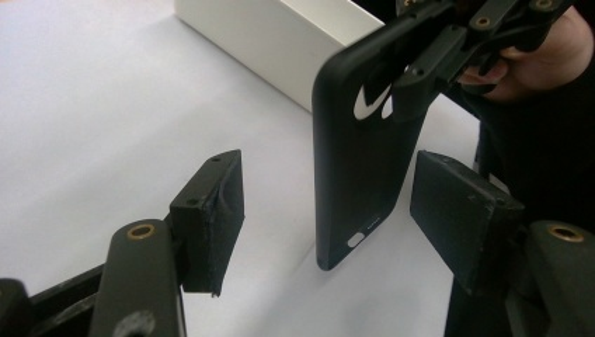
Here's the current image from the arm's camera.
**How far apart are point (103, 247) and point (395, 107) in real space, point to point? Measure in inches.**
7.9 inches

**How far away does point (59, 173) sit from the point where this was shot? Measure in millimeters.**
218 millimeters

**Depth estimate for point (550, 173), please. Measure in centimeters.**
25.1 centimeters

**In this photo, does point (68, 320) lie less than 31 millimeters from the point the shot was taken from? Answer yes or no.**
No

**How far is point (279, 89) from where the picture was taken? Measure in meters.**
0.352 meters

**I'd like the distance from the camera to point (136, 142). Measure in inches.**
10.0 inches

